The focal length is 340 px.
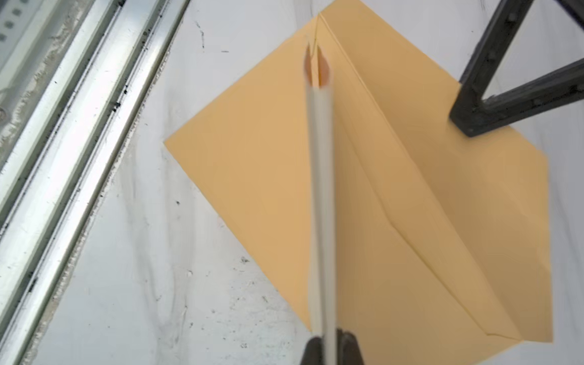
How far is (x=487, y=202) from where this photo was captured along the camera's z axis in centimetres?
15.6

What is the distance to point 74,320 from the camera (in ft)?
0.857

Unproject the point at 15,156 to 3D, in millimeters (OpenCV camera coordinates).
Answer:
(-194, -19, 265)

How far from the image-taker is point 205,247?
28.8 centimetres

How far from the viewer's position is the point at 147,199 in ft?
0.927

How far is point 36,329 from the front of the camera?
255mm

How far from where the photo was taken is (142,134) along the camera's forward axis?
0.944 ft

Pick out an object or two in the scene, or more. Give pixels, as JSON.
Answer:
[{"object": "envelope", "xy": [250, 173]}]

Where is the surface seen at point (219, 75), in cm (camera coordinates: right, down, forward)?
(-6.3, -9.0, 30.8)

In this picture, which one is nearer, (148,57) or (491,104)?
(491,104)

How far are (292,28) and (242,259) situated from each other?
0.693 feet

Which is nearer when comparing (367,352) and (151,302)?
(367,352)

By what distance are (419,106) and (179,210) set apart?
0.682 ft

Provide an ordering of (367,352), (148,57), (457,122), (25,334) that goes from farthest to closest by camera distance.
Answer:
(148,57), (25,334), (457,122), (367,352)

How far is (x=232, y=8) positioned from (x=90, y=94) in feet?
0.454

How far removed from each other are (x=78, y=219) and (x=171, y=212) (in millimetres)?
62

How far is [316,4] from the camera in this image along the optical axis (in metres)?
0.343

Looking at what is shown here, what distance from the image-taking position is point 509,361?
346mm
